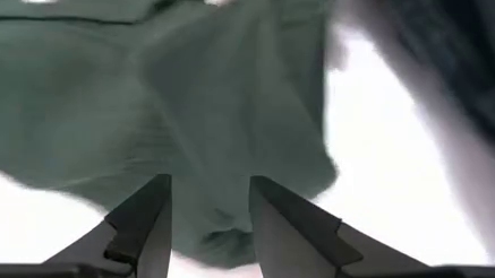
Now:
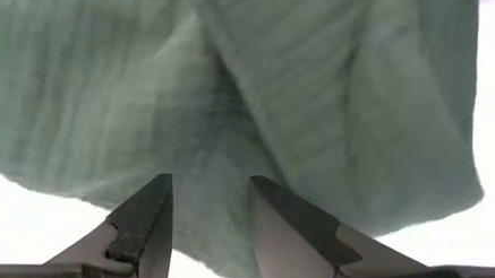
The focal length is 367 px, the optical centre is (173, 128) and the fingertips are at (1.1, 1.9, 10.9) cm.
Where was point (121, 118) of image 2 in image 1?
[99, 130]
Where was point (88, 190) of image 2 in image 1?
[71, 185]
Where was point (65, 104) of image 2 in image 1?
[55, 122]
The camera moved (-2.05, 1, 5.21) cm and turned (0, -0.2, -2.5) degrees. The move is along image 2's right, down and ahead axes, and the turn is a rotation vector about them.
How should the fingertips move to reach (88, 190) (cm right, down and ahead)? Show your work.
Match in image 1: (71, 185)
Lens distortion: small
Corrected for the turn = (71, 185) rotated by (0, 0.2, 2.5) degrees = (70, 180)
Disparity in x = 70 - 88 = -18 px
Pixels from centre = 70 - 173 = -103 px
Depth = (focal length * move right - pixels from centre * move ahead) / disparity = (367 * (-2.05) - (-103) * 5.21) / (-18) = (-752.35 - (-536.63)) / (-18) = -215.72 / (-18) = 12.0 cm
Right of the camera = (x - centre x) * depth / focal length = (88 - 173) * 12.0 / 367 = -2.8 cm
Down from the camera = (y - centre y) * depth / focal length = (190 - 128) * 12.0 / 367 = 2.0 cm
From the fingertips = (right, down, depth) - fingertips = (-2.8, 2.0, 12.0) - (1.1, 1.9, 10.9) = (-3.9, 0.1, 1.1) cm
Between the fingers? maybe
